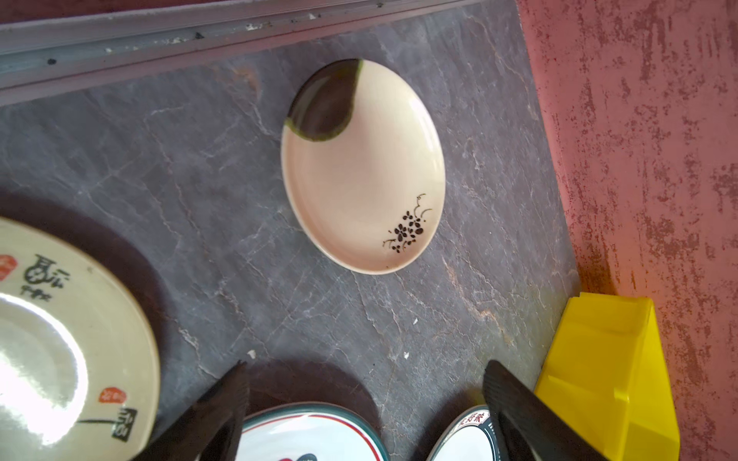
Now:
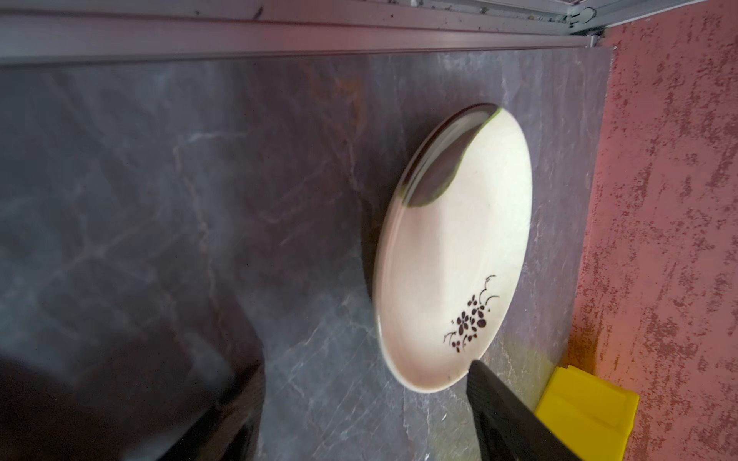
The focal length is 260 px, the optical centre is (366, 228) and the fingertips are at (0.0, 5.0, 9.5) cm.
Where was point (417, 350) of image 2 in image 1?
[354, 248]
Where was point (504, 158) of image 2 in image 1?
[394, 98]
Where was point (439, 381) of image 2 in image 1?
[377, 268]
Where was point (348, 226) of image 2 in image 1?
[267, 158]
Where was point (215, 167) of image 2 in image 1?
[168, 127]
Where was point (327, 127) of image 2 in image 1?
[234, 98]
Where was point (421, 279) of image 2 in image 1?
[343, 195]
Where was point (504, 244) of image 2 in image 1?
[426, 167]
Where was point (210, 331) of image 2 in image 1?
[184, 221]
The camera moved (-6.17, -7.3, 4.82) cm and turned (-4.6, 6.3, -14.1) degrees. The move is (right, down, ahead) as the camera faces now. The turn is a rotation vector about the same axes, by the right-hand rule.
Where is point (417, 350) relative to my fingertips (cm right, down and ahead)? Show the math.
Same point in image 1: (354, 248)
Lens distortion: small
Corrected for the turn = (354, 248) rotated by (4.6, -6.3, 14.1) degrees = (323, 220)
Parallax in y = 220 - 350 = -130 px
Pixels from centre = 220 - 228 = -8 px
Depth = (focal length × move down - pixels from centre × move ahead) / parallax = (260 × (-7.3) - (-8) × 4.82) / (-130) = (-1898 - (-38.56)) / (-130) = -1859.44 / (-130) = 14.3 cm
Right of the camera ≈ 2.8 cm
Down from the camera ≈ 6.3 cm
From the fingertips = (right, down, depth) - fingertips = (2.8, 6.3, 14.3) - (0.0, 5.0, 9.5) = (2.8, 1.3, 4.8) cm
Between the fingers? no
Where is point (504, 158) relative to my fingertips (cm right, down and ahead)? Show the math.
Same point in image 1: (394, 98)
Lens distortion: small
Corrected for the turn = (394, 98) rotated by (4.6, -6.3, 14.1) degrees = (400, 81)
Parallax in x = 400 - 504 = -104 px
Pixels from centre = 400 - 366 = 34 px
Depth = (focal length × move right - pixels from centre × move ahead) / parallax = (260 × (-6.17) - 34 × 4.82) / (-104) = (-1604.2 - 163.88) / (-104) = -1768.08 / (-104) = 17.0 cm
Right of the camera ≈ 9.1 cm
Down from the camera ≈ -4.3 cm
From the fingertips = (right, down, depth) - fingertips = (9.1, -4.3, 17.0) - (0.0, 5.0, 9.5) = (9.1, -9.3, 7.5) cm
Between the fingers? no
